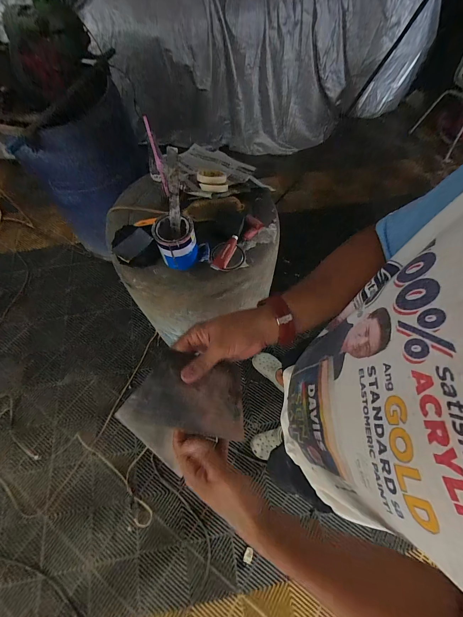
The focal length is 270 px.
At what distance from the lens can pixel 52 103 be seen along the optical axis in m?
1.044

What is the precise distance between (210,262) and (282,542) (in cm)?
61.5

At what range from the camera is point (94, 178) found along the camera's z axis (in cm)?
127.6

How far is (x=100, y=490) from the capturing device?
1.220 metres

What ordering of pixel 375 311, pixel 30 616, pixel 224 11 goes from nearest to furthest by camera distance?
pixel 375 311
pixel 30 616
pixel 224 11

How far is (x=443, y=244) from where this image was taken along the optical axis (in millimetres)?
243

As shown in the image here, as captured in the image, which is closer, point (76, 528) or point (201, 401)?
point (201, 401)

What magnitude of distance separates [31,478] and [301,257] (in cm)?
204.6

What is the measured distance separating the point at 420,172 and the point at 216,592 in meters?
2.937

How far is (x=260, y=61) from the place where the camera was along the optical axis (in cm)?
171.8

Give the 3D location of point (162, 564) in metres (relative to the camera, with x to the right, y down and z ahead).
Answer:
(-0.285, 1.059, 1.103)

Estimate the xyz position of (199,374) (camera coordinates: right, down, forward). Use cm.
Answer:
(-4.2, 8.8, 35.4)

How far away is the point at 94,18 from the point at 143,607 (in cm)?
314.8

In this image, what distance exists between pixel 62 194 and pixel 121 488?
4.576ft

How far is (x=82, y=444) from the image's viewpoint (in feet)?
4.089

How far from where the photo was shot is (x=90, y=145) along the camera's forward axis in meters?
1.204

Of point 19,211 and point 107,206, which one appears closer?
point 107,206

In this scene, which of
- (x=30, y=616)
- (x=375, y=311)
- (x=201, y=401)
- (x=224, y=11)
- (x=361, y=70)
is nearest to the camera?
(x=375, y=311)

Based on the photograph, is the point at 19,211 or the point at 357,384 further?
the point at 19,211

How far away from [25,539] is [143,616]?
596 mm

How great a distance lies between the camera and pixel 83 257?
74.14 inches

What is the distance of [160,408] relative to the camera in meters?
0.331

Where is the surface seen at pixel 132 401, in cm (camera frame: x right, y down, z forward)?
(-16.0, 15.1, 43.3)
